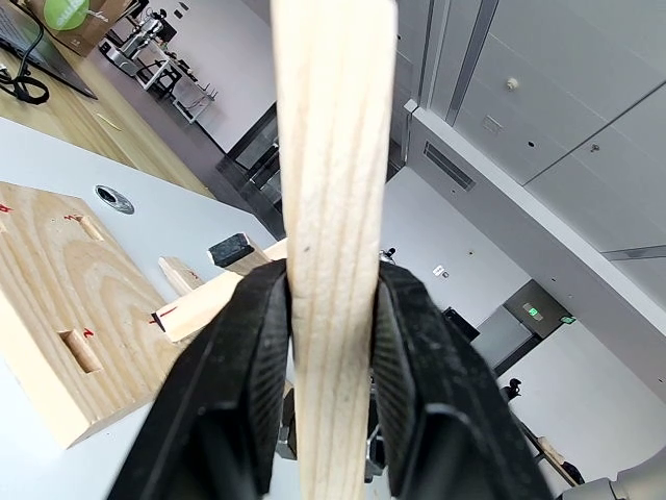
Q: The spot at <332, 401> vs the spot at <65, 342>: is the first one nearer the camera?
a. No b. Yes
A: b
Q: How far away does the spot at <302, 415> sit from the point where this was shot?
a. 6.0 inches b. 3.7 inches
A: b
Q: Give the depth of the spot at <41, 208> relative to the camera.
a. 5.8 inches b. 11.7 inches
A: b
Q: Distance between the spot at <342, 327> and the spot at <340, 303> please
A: 0.3 inches.
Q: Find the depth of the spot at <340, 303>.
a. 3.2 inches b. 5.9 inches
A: a
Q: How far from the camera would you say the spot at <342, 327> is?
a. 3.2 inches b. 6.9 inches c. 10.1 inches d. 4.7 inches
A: a
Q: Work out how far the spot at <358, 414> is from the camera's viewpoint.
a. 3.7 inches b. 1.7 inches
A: a
